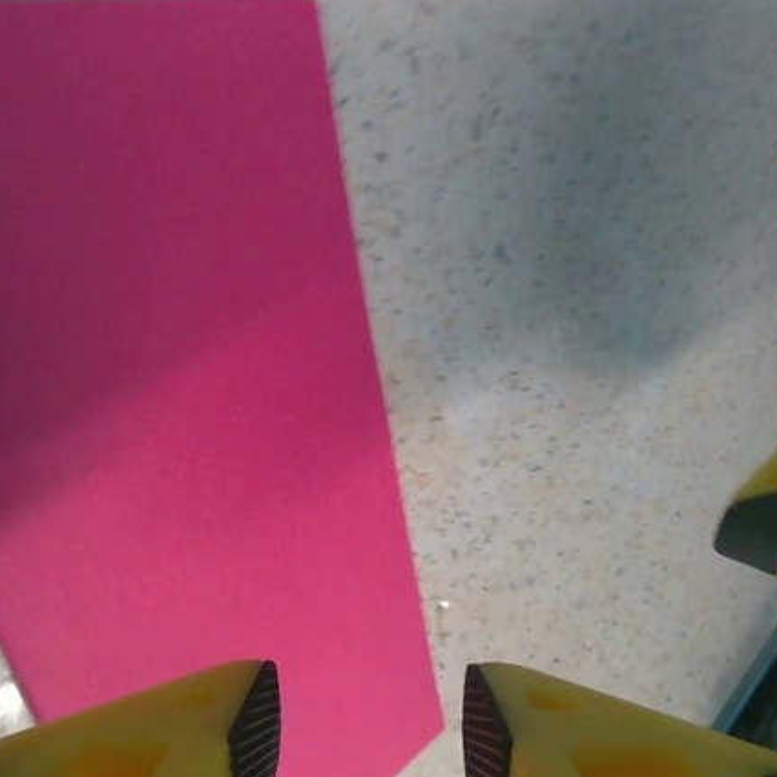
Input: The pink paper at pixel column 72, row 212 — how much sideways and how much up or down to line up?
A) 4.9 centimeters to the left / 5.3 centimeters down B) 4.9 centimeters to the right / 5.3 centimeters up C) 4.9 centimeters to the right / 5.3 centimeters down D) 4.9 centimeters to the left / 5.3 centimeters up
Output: D
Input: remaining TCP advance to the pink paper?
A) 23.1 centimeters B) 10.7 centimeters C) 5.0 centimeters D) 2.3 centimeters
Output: C
